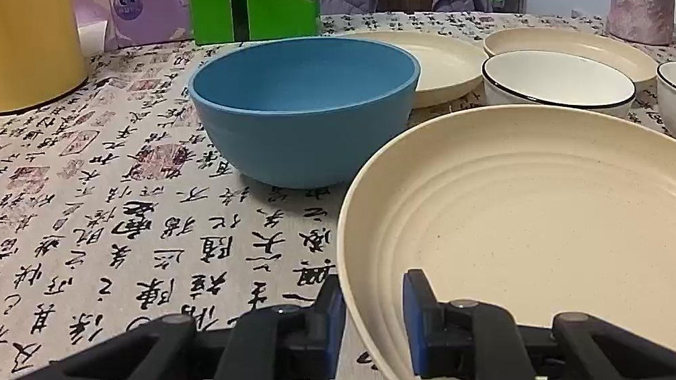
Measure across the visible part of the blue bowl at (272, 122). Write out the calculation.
Physical size ≈ 12.5 cm
Edges: (201, 119), (411, 106)
Size in the image = √((411 - 201)² + (119 - 106)²) = 210 px
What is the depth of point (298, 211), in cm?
31.0
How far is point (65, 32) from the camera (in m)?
0.498
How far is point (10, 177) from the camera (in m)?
0.345
